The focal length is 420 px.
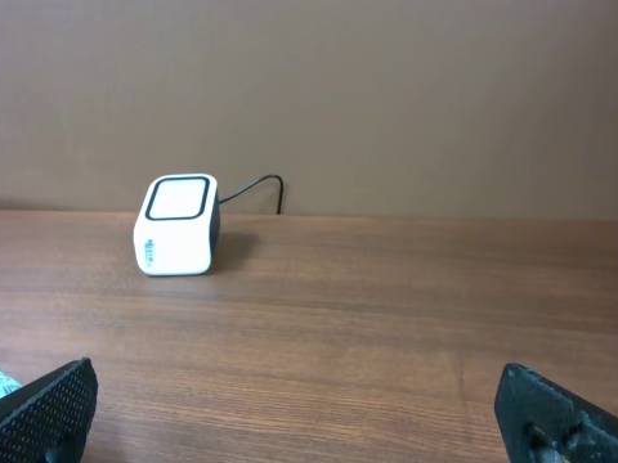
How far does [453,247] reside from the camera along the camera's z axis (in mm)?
531

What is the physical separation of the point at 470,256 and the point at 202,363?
1.097 ft

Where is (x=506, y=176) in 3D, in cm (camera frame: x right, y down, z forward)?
(27.1, -7.5, 57.9)

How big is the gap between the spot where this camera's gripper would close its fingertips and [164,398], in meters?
0.272

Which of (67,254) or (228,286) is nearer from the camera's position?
(228,286)

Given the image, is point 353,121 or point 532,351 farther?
point 353,121

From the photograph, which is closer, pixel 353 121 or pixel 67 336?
pixel 67 336

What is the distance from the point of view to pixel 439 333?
38.4 cm

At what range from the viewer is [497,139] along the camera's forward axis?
21.96 inches

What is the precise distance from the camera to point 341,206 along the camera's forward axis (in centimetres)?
63.1

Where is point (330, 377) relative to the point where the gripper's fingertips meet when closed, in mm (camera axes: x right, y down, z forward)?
(20, 84, 246)

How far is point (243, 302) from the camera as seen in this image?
1.438ft

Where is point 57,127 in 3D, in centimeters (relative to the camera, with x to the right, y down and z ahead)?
(-39.1, -16.1, 63.3)

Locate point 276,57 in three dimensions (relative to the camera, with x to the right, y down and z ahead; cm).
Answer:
(-4.3, -23.0, 54.7)

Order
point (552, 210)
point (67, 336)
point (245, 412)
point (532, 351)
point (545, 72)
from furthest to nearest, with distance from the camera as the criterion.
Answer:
point (552, 210) > point (545, 72) > point (67, 336) > point (532, 351) > point (245, 412)

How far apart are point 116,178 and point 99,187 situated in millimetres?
37

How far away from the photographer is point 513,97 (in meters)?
0.531

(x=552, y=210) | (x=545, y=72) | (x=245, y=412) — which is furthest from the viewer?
(x=552, y=210)

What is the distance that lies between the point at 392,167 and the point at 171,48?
0.344 meters

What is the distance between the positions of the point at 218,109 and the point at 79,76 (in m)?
0.212

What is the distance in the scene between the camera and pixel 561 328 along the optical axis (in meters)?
0.385

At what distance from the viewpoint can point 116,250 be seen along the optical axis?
0.554 metres

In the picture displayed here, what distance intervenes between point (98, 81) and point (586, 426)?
678mm

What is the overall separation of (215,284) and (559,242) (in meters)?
0.427

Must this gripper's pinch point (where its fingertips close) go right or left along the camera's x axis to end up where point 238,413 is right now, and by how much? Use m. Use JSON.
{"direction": "left", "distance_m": 0.049}

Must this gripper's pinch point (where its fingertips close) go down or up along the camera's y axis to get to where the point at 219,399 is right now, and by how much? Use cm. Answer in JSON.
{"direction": "down", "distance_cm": 9.6}

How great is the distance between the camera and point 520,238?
1.790 feet
